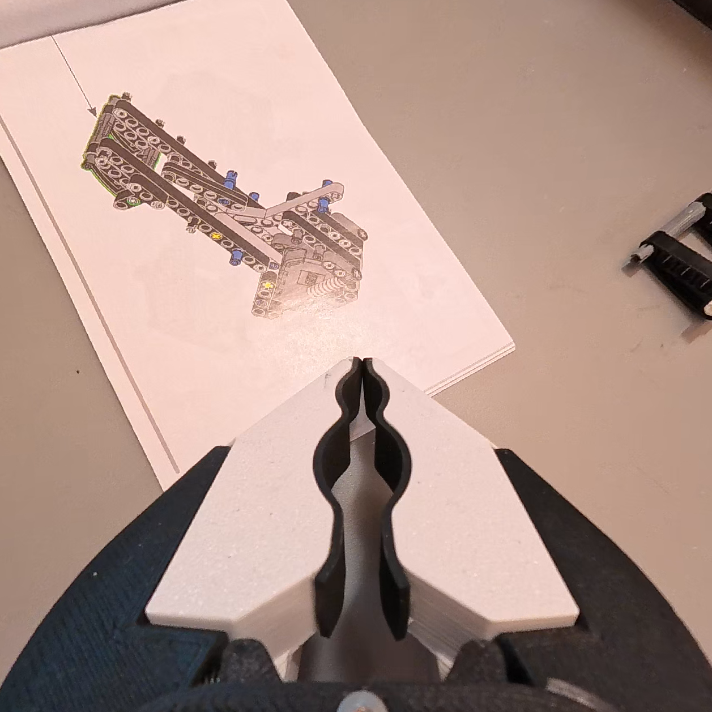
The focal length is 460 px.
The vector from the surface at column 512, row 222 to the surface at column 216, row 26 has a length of 5.8 inches.
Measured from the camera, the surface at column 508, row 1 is 9.3 inches away.
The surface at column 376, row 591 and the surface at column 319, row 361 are 3.0 inches apart.
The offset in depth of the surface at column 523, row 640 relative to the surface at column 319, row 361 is -3.9 inches.
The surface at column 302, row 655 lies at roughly 4.8 inches from the camera.
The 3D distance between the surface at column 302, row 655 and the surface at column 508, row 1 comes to 11.5 inches.
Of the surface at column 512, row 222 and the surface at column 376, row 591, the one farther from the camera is the surface at column 512, row 222.
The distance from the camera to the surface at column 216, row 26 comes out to 8.1 inches.
